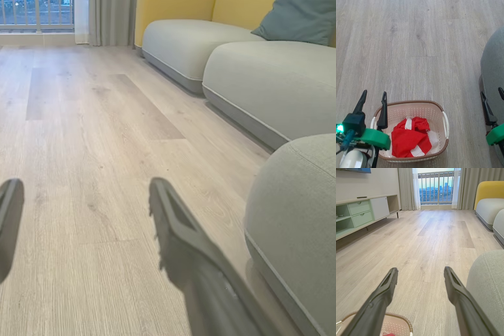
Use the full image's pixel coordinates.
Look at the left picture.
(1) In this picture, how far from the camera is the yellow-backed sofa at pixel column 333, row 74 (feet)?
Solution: 4 ft
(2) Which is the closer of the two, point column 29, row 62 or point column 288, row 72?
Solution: Point column 288, row 72
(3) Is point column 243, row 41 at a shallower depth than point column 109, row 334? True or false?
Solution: False
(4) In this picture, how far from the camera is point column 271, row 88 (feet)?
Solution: 4 ft
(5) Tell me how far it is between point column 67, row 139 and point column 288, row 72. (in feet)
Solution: 3 ft
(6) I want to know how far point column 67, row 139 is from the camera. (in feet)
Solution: 4 ft
